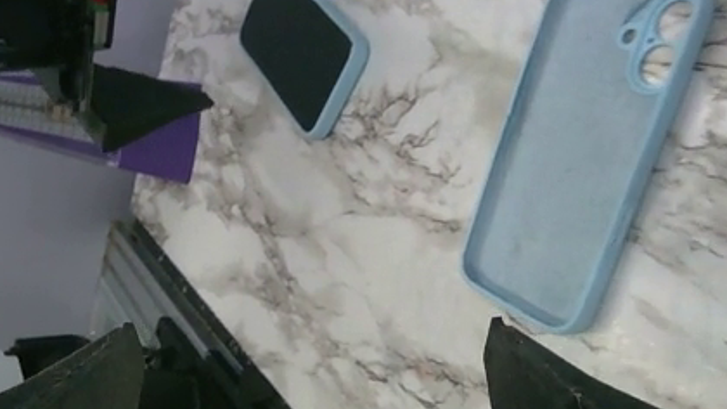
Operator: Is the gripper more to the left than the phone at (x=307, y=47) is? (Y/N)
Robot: N
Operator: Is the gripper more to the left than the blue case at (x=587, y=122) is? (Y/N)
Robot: Y
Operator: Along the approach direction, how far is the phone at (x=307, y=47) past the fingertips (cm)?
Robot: 31.7 cm
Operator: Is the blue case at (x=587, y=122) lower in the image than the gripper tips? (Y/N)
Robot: N
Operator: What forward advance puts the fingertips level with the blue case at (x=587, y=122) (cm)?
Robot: 15.0 cm
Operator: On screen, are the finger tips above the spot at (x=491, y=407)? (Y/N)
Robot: Y
